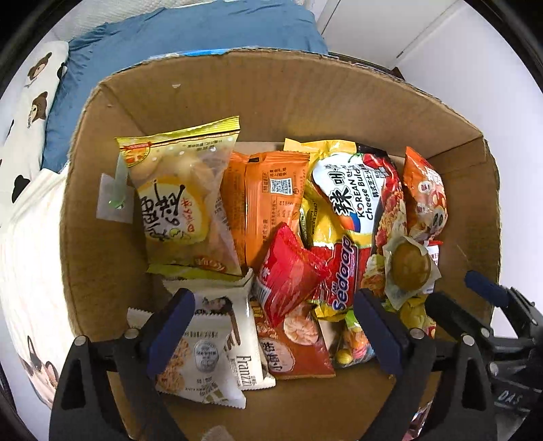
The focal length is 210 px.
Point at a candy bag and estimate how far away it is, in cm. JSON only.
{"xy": [289, 276], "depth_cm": 14.7}
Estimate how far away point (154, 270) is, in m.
0.15
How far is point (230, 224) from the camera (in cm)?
15.5
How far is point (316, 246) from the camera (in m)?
0.17
